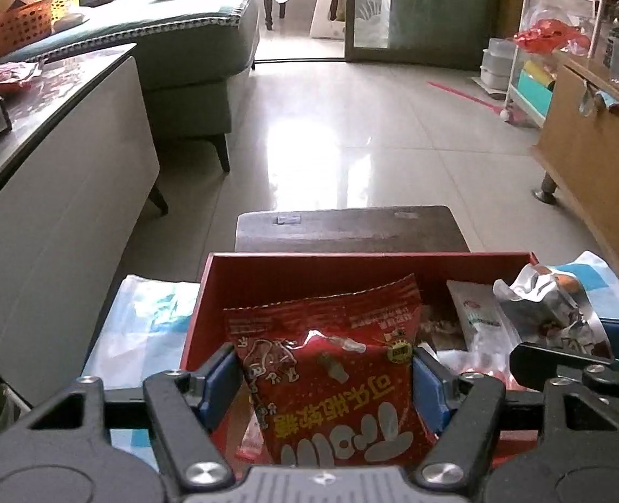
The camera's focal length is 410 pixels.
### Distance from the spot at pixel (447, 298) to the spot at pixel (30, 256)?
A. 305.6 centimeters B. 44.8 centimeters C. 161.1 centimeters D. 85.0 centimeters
B.

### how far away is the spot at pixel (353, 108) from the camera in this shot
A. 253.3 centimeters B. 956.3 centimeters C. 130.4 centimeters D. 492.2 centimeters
C.

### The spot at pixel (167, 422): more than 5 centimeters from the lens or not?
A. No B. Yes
B.

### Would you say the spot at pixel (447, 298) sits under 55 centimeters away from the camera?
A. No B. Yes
B.

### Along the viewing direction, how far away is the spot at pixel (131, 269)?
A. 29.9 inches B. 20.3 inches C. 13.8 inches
A.

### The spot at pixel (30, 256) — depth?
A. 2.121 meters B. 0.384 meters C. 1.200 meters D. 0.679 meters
B.

